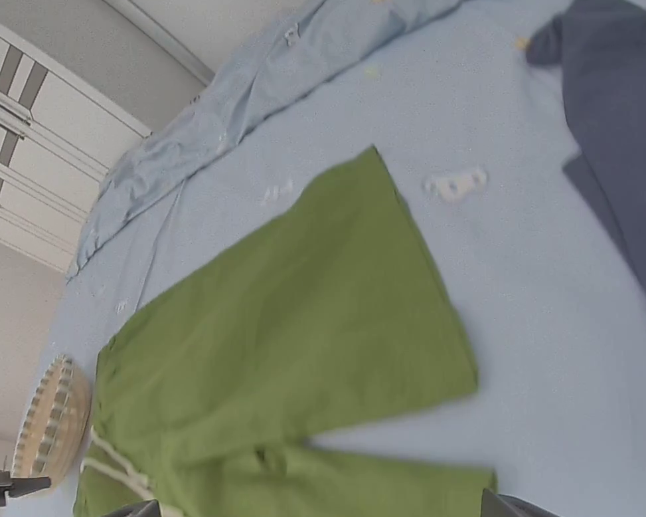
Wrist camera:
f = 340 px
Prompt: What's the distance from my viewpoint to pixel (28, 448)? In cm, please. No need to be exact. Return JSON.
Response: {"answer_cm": 47}

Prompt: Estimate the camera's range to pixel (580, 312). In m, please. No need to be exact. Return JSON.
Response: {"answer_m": 0.17}

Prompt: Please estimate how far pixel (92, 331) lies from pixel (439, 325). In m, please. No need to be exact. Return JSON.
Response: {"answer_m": 0.74}

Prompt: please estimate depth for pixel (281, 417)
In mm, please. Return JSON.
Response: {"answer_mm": 214}

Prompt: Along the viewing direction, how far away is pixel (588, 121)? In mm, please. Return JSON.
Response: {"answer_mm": 222}

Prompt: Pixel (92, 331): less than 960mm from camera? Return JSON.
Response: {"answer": true}

